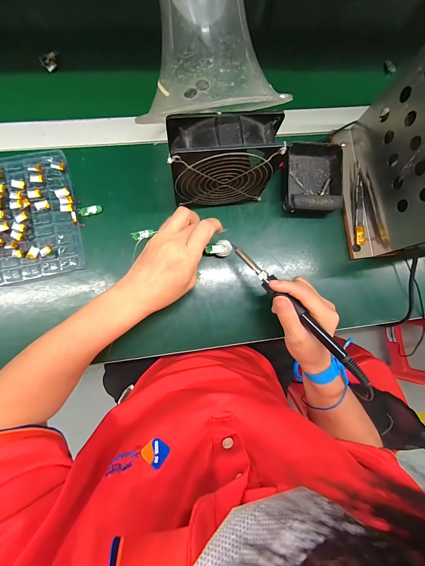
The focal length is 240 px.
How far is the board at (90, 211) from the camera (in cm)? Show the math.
Edges: (79, 213), (102, 208)
Physical size across the line of sight ≈ 3.3 cm
Size in pixels = √((102 - 79)² + (213 - 208)²) = 24 px
Distance = focal length · physical size / size in pixels = 240 · 3.3 / 24 = 33.0 cm
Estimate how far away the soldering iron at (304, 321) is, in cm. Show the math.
Edges: (233, 245), (370, 400)
Physical size across the line of sight ≈ 23.7 cm
Size in pixels = √((370 - 233)² + (400 - 245)²) = 207 px
Distance = focal length · physical size / size in pixels = 240 · 23.7 / 207 = 27.5 cm
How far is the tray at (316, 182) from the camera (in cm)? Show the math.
Edges: (312, 143), (312, 212)
Physical size across the line of sight ≈ 10.0 cm
Size in pixels = 212 - 143 = 69 px
Distance = focal length · physical size / size in pixels = 240 · 10.0 / 69 = 34.8 cm
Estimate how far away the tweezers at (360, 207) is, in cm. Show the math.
Edges: (360, 176), (360, 246)
Physical size across the line of sight ≈ 10.4 cm
Size in pixels = 246 - 176 = 70 px
Distance = focal length · physical size / size in pixels = 240 · 10.4 / 70 = 35.7 cm
